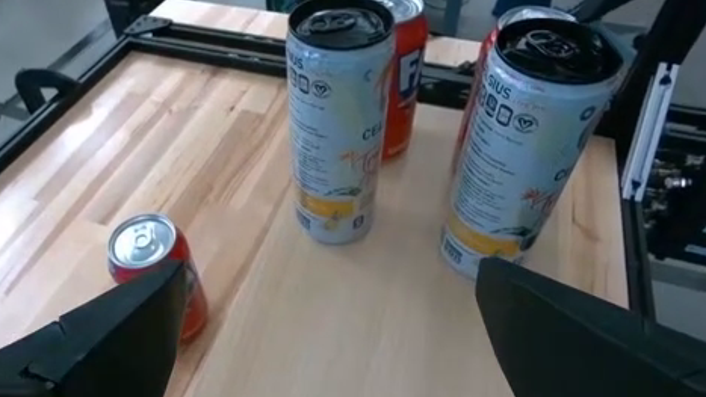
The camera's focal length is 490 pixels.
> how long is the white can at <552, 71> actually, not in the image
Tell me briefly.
156 millimeters end to end.
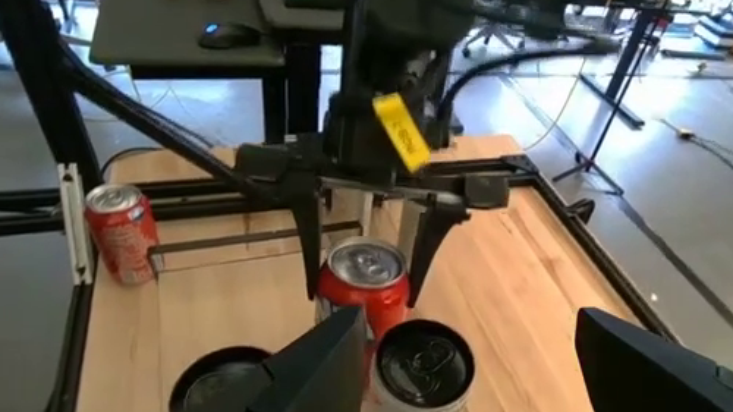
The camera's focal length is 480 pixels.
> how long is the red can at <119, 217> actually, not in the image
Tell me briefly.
125 millimeters end to end.
